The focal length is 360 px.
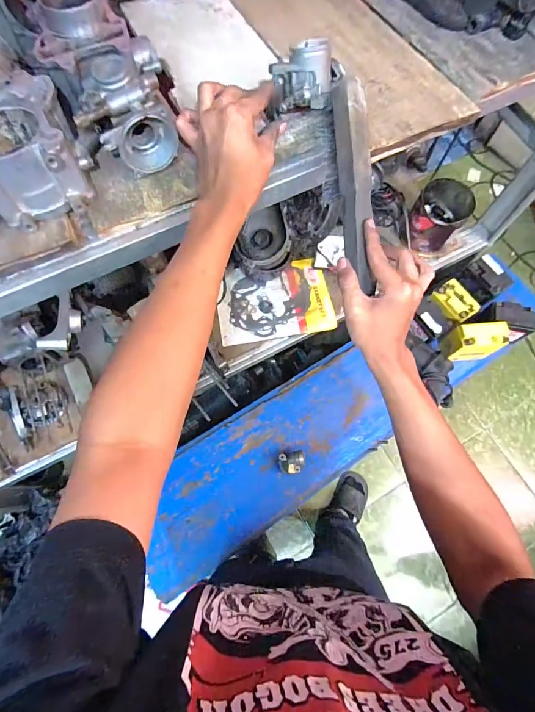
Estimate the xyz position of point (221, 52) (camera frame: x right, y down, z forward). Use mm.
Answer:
(-62, -409, 484)

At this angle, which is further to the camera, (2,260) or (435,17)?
(435,17)

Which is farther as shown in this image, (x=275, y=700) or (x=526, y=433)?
(x=526, y=433)

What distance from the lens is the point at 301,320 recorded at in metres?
0.980

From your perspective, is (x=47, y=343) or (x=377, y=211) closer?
(x=47, y=343)

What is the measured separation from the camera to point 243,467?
883 millimetres

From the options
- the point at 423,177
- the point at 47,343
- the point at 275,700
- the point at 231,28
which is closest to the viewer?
the point at 275,700

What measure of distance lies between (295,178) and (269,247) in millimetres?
488

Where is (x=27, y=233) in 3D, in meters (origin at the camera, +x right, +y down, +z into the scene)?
(-0.240, -0.123, 0.359)

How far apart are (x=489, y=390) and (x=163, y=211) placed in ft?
4.875

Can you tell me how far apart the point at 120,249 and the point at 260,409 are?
624 mm

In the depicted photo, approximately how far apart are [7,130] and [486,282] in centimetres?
104.1

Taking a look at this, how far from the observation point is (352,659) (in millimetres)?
260

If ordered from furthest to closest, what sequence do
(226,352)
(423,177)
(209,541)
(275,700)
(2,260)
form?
1. (423,177)
2. (226,352)
3. (209,541)
4. (2,260)
5. (275,700)

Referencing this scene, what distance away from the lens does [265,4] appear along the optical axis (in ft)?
1.750

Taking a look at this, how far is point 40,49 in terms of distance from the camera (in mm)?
376

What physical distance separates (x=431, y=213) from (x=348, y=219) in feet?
2.579

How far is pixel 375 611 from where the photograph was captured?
336 millimetres

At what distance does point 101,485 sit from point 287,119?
17.16 inches

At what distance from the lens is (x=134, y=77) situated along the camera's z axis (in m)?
0.352

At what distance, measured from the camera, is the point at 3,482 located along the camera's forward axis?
840 mm

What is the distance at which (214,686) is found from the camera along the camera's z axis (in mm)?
221

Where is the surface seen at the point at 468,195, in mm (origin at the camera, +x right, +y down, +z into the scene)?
(536, -429, 958)
